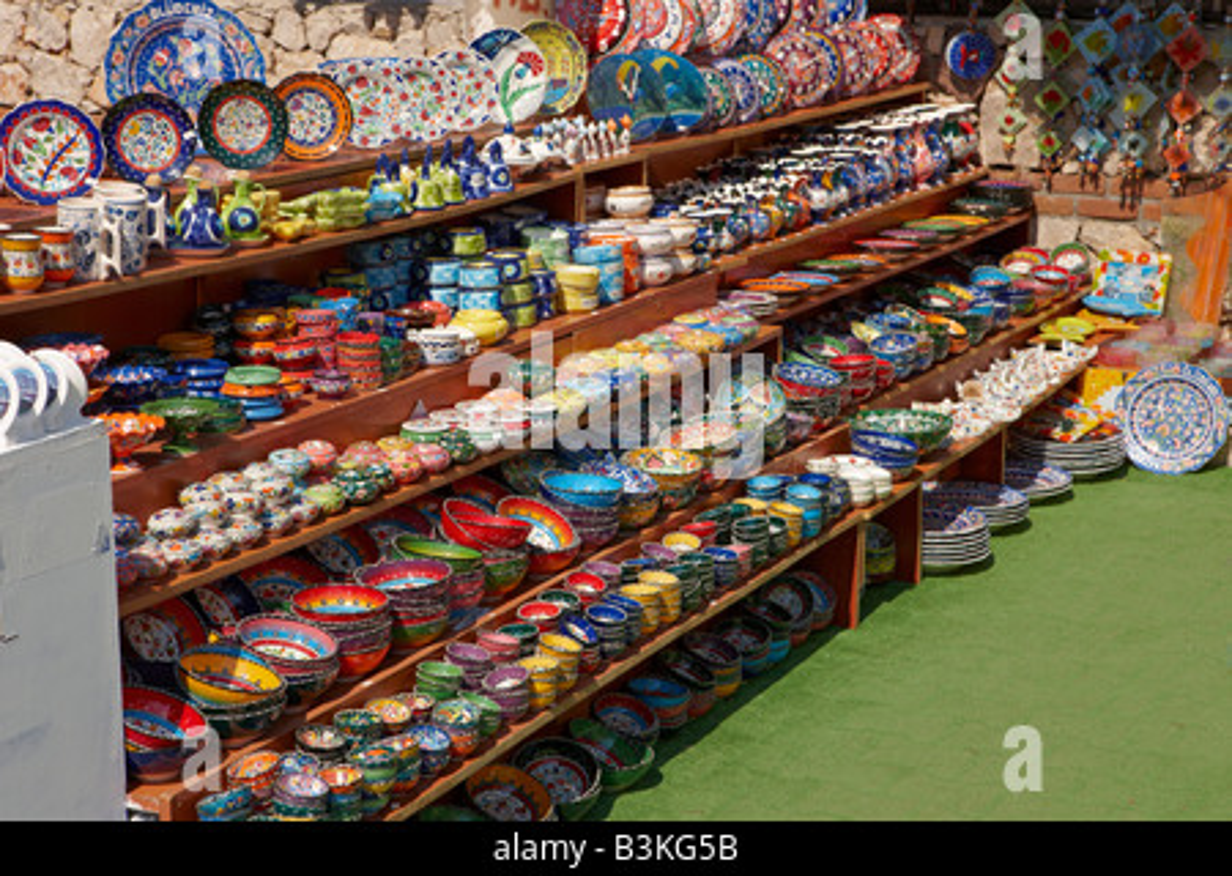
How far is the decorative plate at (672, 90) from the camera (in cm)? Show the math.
Edges: (655, 49), (690, 132)
Physical span ≈ 33.2 cm
Apparent span = √((690 - 655)² + (132 - 49)²) = 90 px
Focal length ≈ 1780 px
Depth = focal length × physical span / apparent span = 1780 × 33.2 / 90 = 656.6 cm
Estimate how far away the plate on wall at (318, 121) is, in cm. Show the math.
Edges: (313, 72), (313, 160)
Physical span ≈ 25.2 cm
Apparent span = 160 - 72 = 88 px
Depth = focal length × physical span / apparent span = 1780 × 25.2 / 88 = 509.7 cm
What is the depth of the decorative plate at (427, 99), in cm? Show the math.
Edges: (423, 58), (423, 141)
Physical span ≈ 26.0 cm
Apparent span = 141 - 58 = 83 px
Depth = focal length × physical span / apparent span = 1780 × 26.0 / 83 = 557.6 cm
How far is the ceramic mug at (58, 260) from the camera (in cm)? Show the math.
Edges: (55, 225), (62, 286)
Physical span ≈ 13.5 cm
Apparent span = √((62 - 55)² + (286 - 225)²) = 61 px
Depth = focal length × physical span / apparent span = 1780 × 13.5 / 61 = 393.9 cm
